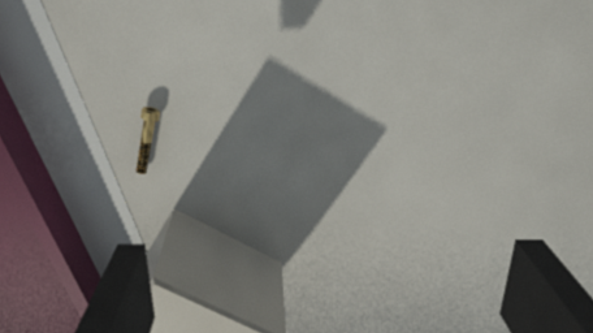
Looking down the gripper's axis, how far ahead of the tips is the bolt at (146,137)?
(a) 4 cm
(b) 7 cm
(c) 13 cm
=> a
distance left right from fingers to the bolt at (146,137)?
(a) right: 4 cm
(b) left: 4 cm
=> b
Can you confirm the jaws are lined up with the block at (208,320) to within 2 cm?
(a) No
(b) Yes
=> a
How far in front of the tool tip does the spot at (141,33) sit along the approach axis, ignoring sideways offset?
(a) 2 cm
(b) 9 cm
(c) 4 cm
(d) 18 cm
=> c
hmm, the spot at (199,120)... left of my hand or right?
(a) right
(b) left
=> b
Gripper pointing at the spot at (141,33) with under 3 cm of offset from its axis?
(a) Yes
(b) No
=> b
